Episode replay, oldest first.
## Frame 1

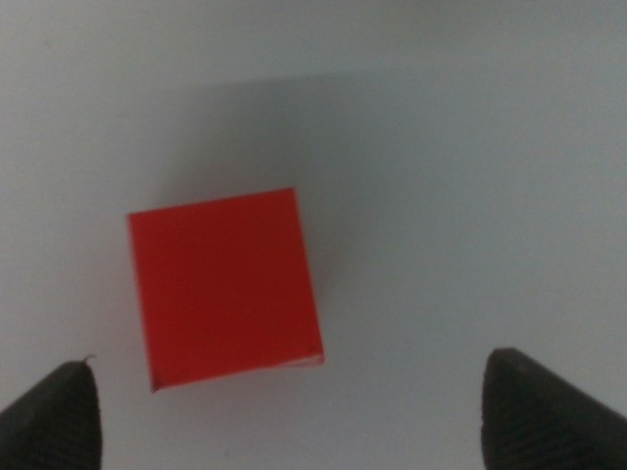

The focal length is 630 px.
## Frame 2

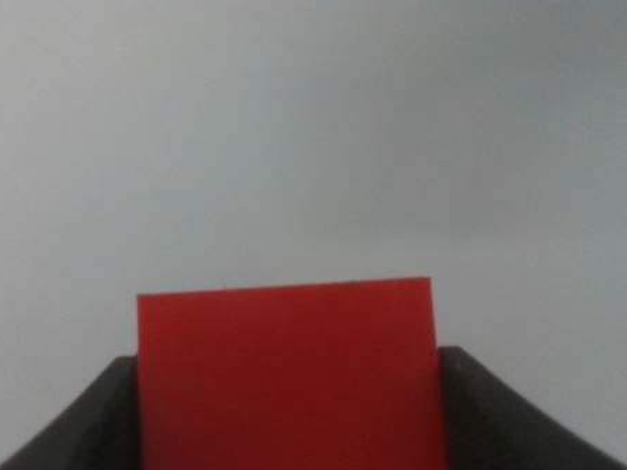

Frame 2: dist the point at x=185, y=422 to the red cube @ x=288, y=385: 2 cm
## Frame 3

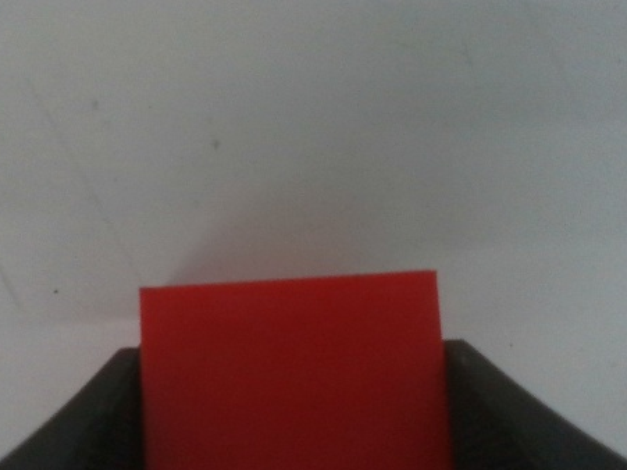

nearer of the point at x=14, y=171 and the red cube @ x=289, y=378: the red cube @ x=289, y=378
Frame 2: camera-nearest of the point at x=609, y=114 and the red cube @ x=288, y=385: the red cube @ x=288, y=385
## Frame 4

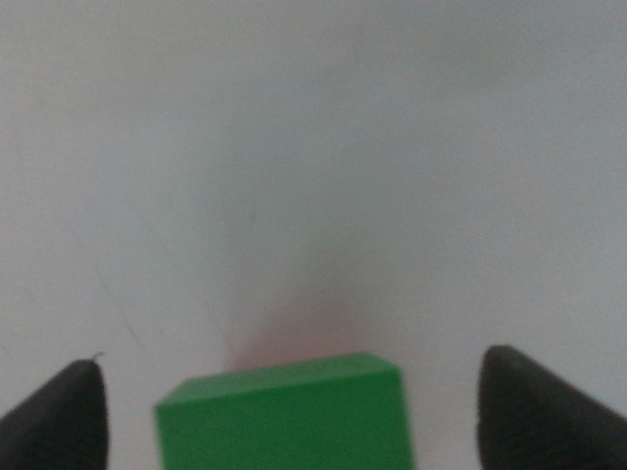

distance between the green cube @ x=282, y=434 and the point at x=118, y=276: 11 cm
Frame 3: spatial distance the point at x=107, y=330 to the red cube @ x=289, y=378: 6 cm
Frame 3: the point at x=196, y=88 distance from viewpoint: 15 cm
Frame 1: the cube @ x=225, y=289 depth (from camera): 18 cm
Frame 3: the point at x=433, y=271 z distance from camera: 14 cm
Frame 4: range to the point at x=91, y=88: 21 cm
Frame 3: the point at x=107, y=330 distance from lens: 14 cm
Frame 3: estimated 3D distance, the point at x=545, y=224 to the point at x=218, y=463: 11 cm
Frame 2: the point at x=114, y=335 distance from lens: 22 cm
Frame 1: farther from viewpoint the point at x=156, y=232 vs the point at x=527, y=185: the point at x=527, y=185
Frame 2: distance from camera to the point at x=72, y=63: 23 cm
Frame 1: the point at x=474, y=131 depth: 25 cm
